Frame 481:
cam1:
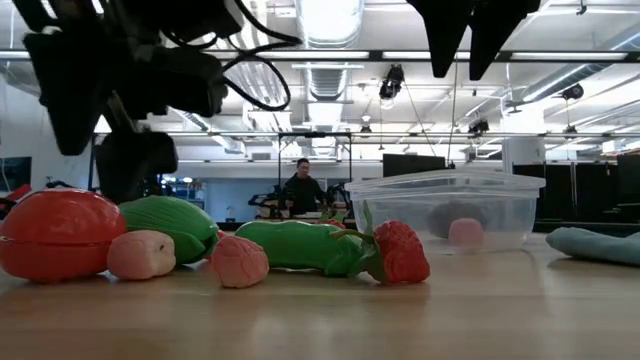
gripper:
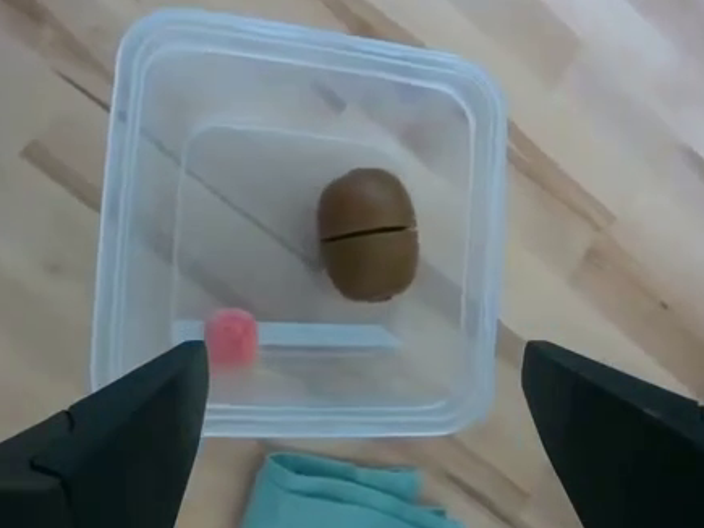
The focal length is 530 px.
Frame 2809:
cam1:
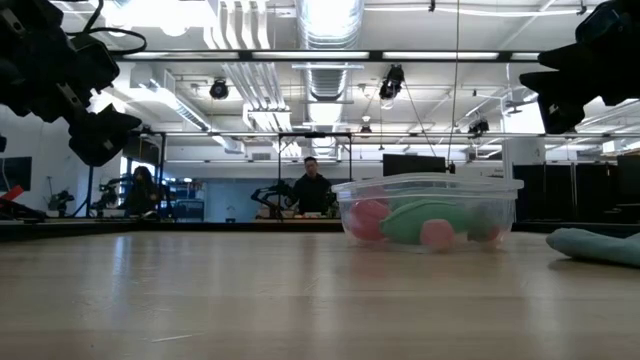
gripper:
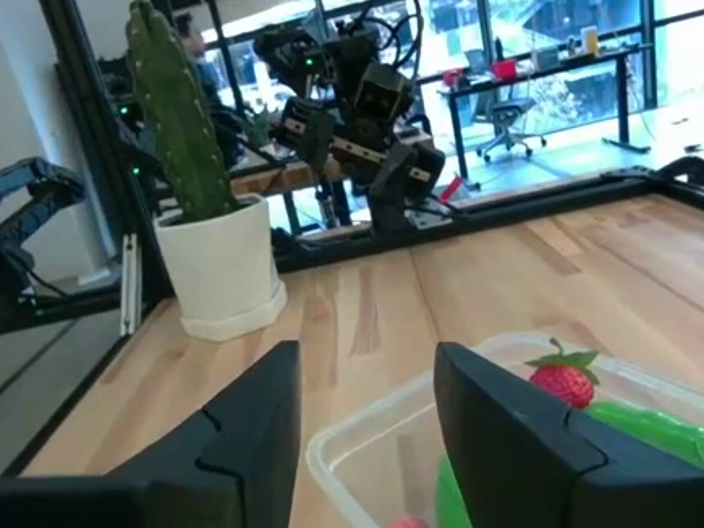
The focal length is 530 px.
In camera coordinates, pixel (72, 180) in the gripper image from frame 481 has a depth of 25.8 centimetres.
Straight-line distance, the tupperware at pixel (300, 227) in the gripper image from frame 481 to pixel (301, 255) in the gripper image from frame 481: 1.5 centimetres.
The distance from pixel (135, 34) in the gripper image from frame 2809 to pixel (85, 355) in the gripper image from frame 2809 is 38.8 centimetres.
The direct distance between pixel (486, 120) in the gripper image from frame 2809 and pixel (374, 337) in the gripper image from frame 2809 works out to 392.0 centimetres.
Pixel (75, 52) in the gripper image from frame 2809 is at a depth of 66.6 centimetres.
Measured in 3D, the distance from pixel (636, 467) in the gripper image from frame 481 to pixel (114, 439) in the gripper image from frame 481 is 7.3 centimetres.
